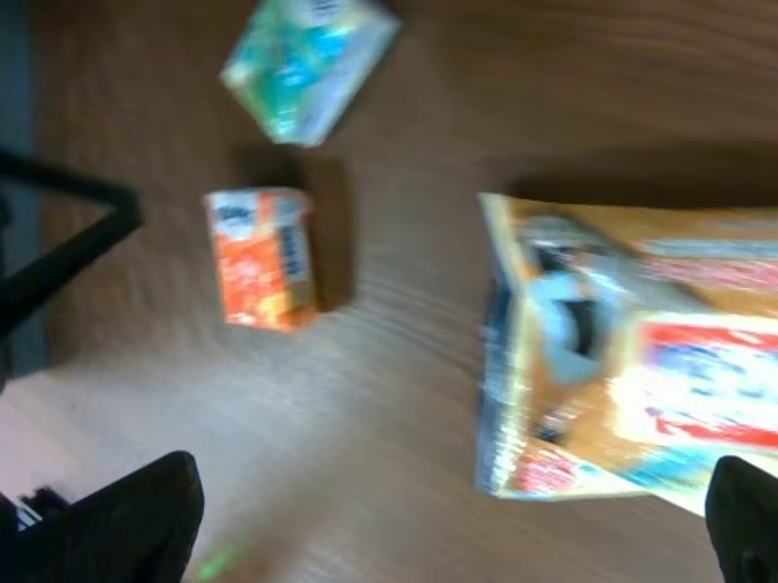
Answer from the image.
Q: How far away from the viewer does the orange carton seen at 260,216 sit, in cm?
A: 26.4cm
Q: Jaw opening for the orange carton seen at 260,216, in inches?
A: 2.0in
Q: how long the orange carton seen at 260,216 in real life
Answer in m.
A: 0.072m
